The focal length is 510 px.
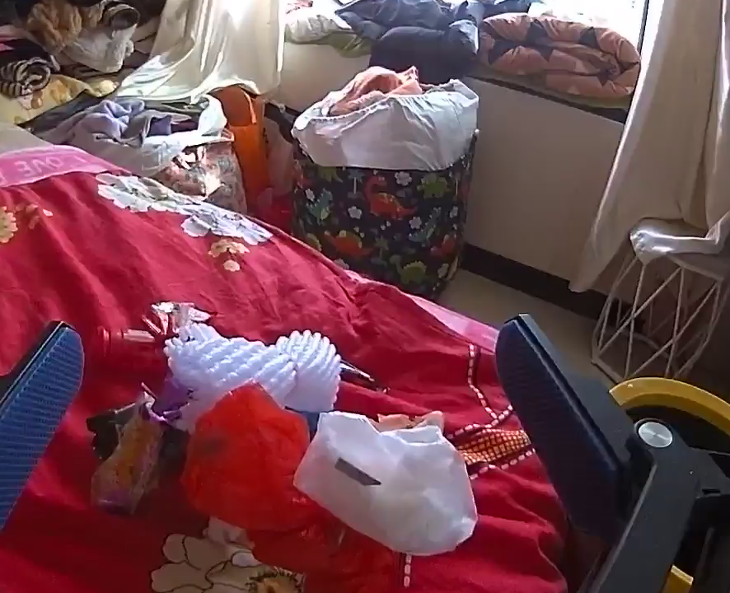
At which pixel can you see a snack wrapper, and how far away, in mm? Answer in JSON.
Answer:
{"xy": [132, 462], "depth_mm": 256}

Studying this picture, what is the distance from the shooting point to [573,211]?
5.025ft

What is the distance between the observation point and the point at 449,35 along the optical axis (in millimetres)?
1436

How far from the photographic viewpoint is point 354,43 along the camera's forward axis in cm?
163.9

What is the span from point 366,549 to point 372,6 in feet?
5.97

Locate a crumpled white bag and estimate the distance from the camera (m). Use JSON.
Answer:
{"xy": [391, 478], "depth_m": 0.197}

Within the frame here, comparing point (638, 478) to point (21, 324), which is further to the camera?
point (21, 324)

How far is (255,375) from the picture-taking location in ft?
0.83

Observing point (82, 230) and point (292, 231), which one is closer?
point (82, 230)

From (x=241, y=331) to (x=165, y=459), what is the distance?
0.18m

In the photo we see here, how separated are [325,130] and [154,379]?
101.1 centimetres

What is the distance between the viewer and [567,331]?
1.55 meters

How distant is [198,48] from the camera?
1.56 meters

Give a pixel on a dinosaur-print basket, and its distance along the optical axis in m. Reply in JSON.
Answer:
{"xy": [383, 211], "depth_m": 1.322}

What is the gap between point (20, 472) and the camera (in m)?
0.07

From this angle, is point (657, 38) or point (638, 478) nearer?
point (638, 478)

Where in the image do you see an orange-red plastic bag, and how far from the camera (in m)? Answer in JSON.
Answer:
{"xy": [259, 450], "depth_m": 0.222}

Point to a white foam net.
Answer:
(251, 367)

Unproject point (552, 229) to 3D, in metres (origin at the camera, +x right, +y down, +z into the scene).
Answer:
(0.624, -0.196, 1.592)

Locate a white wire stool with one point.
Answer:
[663,310]

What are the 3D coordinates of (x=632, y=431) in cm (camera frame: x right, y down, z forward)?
(5.0, 2.7, 8.3)

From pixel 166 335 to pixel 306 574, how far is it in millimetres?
190

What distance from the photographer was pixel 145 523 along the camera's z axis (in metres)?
0.25
